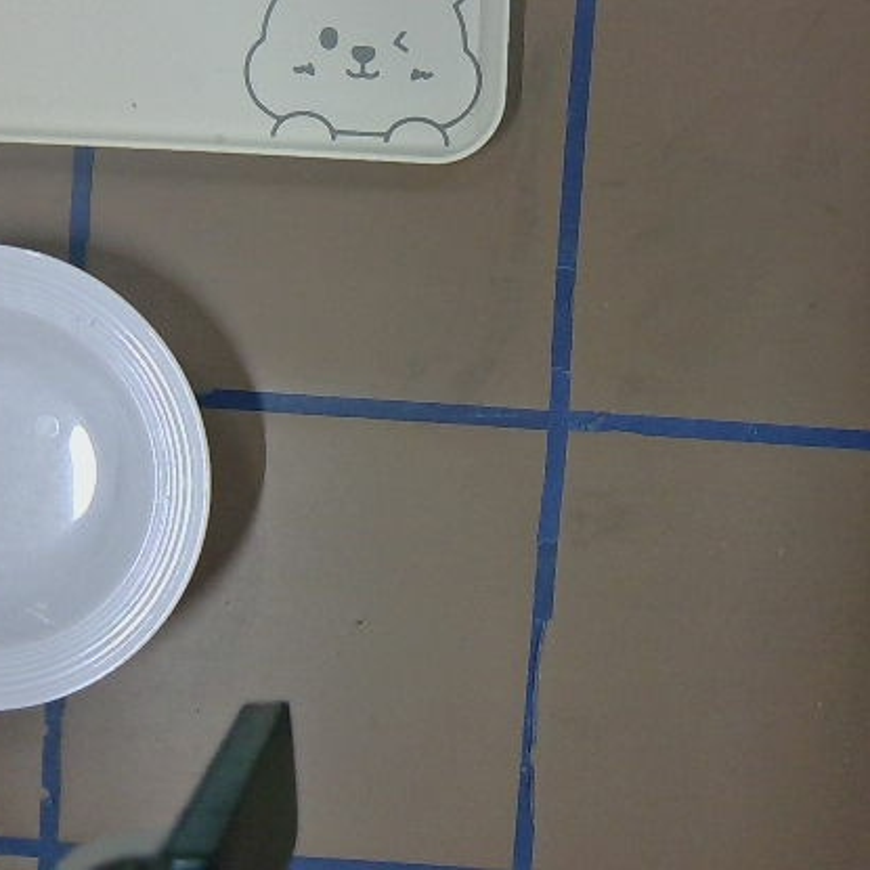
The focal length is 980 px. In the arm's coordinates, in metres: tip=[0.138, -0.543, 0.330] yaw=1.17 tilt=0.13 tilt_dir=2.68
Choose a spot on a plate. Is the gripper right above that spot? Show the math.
Plate: pixel (26, 451)
Going straight down, the gripper lands at: (533, 492)
Error right in the image ≈ -0.252 m
Error up in the image ≈ 0.027 m
Image right, in the arm's axes = (cos(yaw), sin(yaw)) = (cos(1.17), sin(1.17)) = (0.390, 0.921)
Image up, in the arm's axes = (-sin(yaw), cos(yaw)) = (-0.921, 0.390)
Move = error right × image right + error up × image up = -0.252 × (0.390, 0.921) + 0.027 × (-0.921, 0.390) = (-0.123, -0.222) m
Goal = tip + move = (0.138, -0.543) + (-0.123, -0.222) = (0.015, -0.765) m
Length of the move = √((-0.123)² + (-0.222)²) = 0.254 m
Lined up (within 0.02 m)? 0.254 ≥ 0.02, so no
